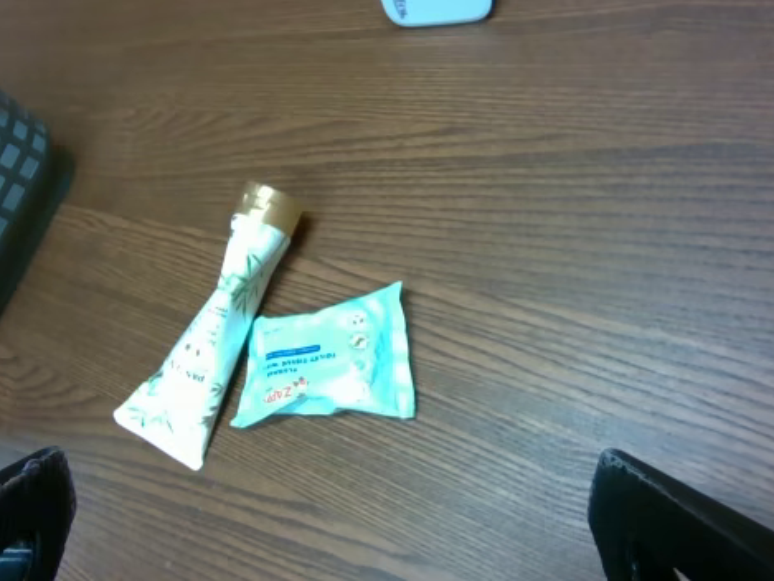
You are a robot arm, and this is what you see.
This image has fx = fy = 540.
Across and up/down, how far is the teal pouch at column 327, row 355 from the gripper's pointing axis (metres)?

left: 0.002; down: 0.118

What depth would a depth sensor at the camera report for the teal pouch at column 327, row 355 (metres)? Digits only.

0.350

